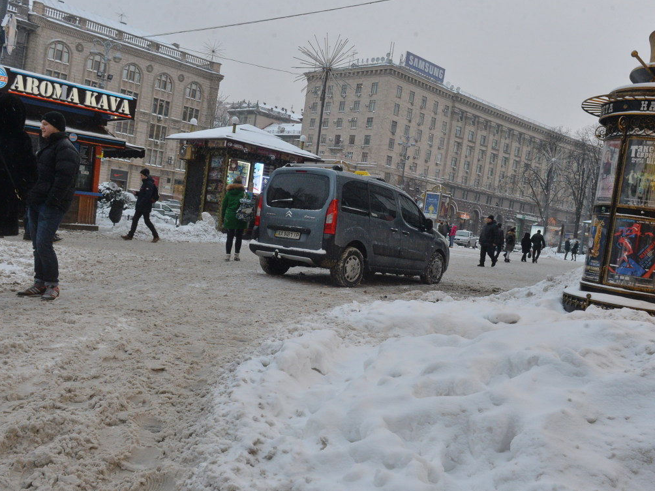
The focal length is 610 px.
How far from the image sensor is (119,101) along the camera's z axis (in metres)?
17.8

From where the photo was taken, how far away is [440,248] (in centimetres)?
1252

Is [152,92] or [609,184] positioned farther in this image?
[152,92]

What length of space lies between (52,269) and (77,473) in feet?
13.6

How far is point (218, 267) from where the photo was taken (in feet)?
38.4

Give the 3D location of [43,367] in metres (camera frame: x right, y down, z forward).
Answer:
(-2.02, 0.87, 4.36)

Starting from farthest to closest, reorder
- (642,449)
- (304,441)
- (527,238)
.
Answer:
(527,238)
(304,441)
(642,449)

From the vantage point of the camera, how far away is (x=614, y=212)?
799 cm

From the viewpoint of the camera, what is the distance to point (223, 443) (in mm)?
3372

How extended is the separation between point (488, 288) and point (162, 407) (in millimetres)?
9889

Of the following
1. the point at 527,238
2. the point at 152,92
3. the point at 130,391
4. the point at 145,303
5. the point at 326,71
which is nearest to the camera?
the point at 130,391

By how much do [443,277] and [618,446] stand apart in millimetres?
11901

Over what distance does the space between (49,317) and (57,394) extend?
2108 millimetres

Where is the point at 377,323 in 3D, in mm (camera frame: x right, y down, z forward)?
(503, 782, 6109)

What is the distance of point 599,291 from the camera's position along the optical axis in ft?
26.1

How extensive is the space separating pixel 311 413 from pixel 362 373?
2.35ft

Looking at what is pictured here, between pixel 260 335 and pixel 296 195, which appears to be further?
pixel 296 195

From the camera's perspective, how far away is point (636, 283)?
25.6 ft

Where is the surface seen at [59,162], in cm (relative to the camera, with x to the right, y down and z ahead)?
(-287, -89, 656)

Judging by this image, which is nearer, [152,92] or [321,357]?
[321,357]

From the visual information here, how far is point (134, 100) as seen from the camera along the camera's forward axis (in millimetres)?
18007

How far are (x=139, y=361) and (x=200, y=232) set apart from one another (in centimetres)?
1526

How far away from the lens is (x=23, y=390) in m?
3.94
